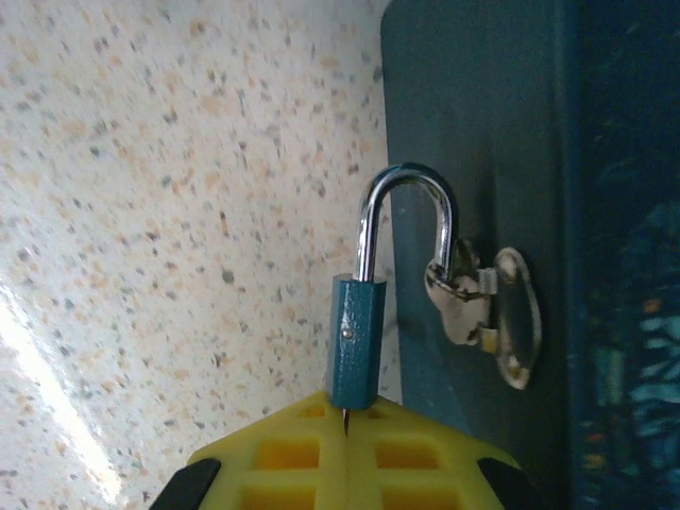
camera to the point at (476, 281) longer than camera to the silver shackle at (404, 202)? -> no
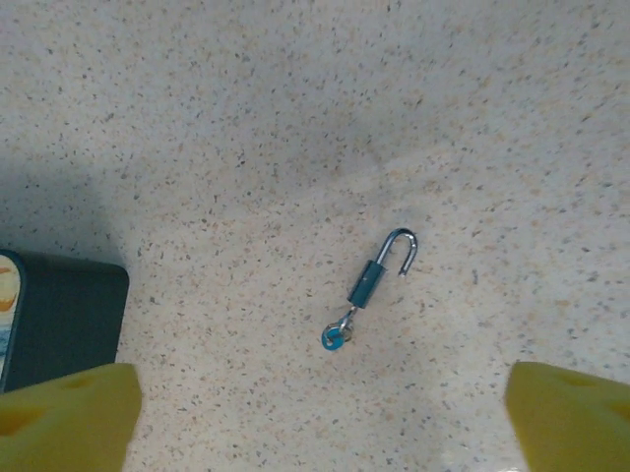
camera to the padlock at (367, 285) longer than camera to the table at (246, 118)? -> no
